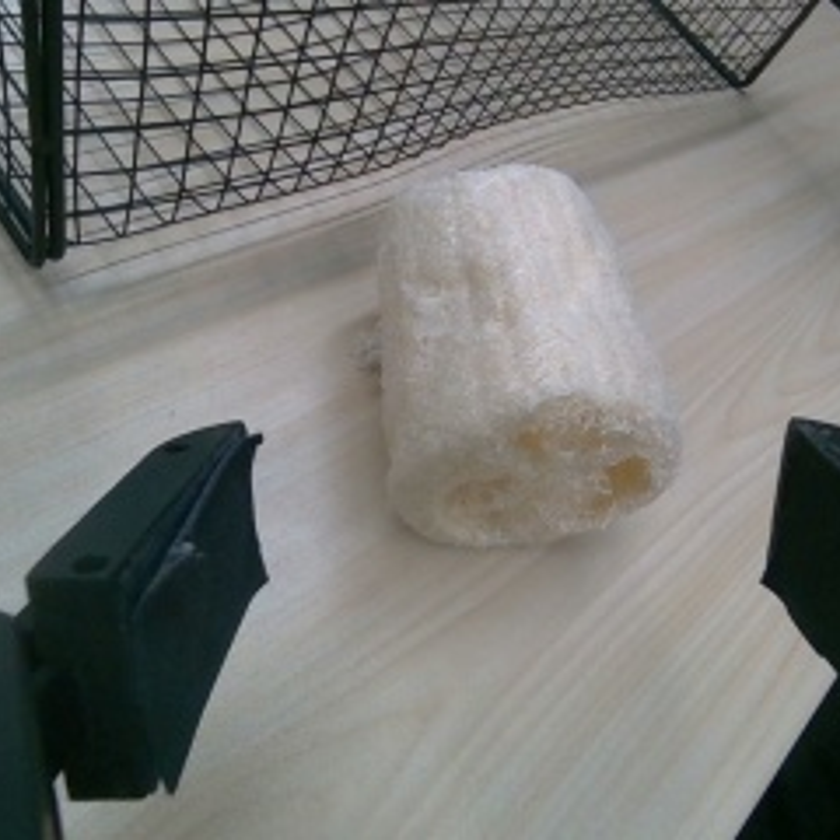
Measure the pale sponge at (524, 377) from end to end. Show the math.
Actual span ≈ 9.1 cm
Opposite edges: (505, 170), (540, 539)
Apparent span = sqrt((540 - 505)^2 + (539 - 170)^2) = 371 px
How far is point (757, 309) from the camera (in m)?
0.302
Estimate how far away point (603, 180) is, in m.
0.306
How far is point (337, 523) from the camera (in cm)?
18.5
